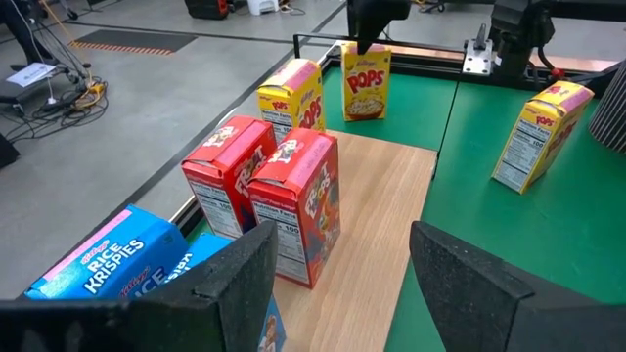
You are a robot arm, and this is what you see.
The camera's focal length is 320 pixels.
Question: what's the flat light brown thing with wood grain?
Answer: a wooden board

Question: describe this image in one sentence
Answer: A robot gripper's camera looks down at small red, yellow and blue cereal boxes on and around a wooden board on a green work surface.

Question: In the gripper's own frame, what is the left/right and up/down move toward the blue boxes at x=116, y=259?
Answer: 122 mm to the left and 47 mm down to line up with the blue boxes at x=116, y=259.

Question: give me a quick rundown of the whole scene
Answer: Two dark gripper fingers reach in from the bottom over a green work surface with a light wood board on it. Small cereal boxes in red, yellow and blue sit on and around the board, with one yellow box off to the right on the green. Behind is a grey floor with cables and some equipment.

